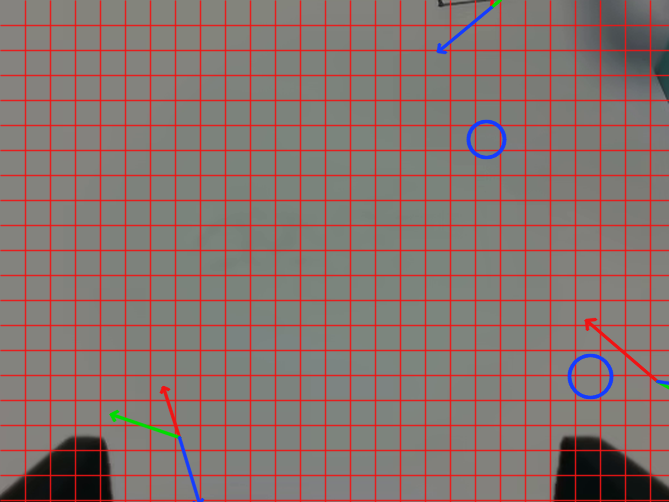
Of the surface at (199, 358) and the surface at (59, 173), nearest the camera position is the surface at (199, 358).
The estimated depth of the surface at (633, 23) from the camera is 18.3 inches.
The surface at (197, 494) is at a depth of 11.4 inches.
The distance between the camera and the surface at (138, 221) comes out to 14.3 inches.
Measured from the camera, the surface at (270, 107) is 16.2 inches away.
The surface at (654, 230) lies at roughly 14.8 inches from the camera.
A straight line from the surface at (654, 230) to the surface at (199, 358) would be 10.5 inches long.
